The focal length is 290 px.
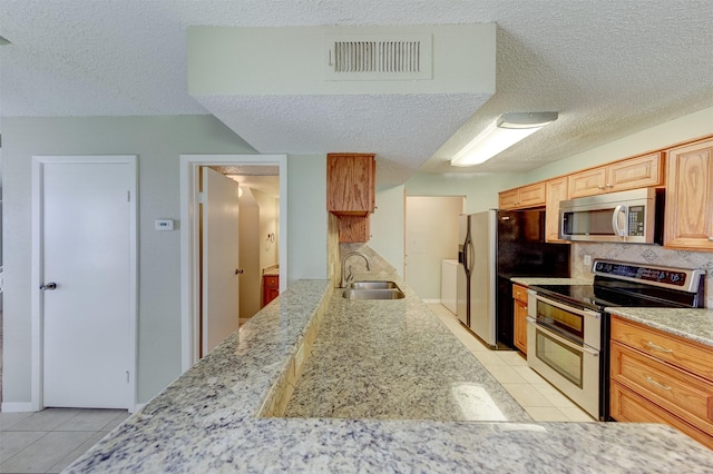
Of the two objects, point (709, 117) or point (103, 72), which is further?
point (709, 117)

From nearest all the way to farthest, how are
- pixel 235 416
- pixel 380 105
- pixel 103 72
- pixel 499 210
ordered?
pixel 235 416
pixel 380 105
pixel 103 72
pixel 499 210

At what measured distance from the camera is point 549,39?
1.24m

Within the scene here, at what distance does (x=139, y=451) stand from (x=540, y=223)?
3.75m

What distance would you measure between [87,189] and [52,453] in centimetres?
179

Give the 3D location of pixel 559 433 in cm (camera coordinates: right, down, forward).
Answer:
(38, 37, 54)

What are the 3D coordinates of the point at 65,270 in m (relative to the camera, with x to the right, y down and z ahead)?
(-2.23, 0.26, 2.19)

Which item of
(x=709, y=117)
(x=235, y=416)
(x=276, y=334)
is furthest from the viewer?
(x=709, y=117)

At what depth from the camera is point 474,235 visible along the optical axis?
3746mm

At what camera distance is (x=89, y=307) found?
7.19ft

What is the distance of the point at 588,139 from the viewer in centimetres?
273

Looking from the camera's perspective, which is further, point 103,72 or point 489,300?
point 489,300

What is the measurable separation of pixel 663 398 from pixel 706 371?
1.08ft

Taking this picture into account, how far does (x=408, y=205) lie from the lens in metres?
5.73

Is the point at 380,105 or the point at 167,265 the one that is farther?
the point at 167,265

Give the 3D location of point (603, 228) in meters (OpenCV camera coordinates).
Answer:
(2.06, -0.07, 2.39)

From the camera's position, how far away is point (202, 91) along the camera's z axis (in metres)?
1.20

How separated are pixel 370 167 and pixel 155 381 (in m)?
2.31

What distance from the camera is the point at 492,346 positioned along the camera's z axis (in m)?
3.44

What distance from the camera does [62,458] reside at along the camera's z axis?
180cm

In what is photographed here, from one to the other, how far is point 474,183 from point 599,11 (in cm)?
342

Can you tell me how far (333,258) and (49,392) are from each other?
2.39 meters

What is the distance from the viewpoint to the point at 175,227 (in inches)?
85.9
